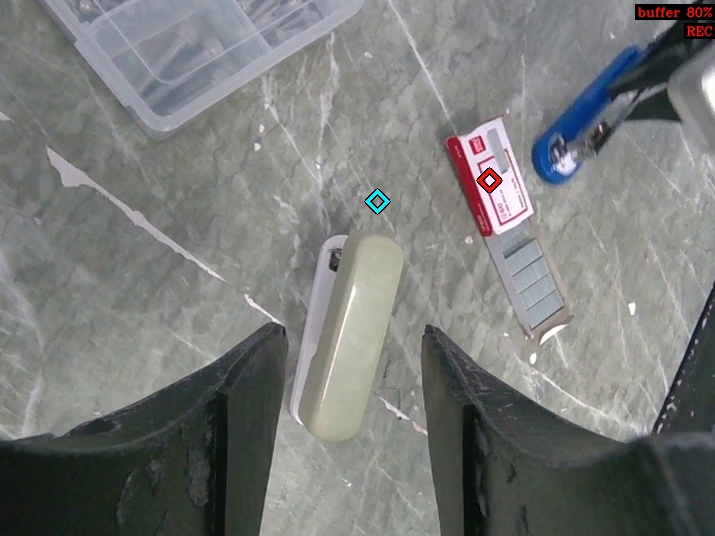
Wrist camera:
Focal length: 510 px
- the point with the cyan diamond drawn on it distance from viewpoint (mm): 308
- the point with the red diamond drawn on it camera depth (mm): 318
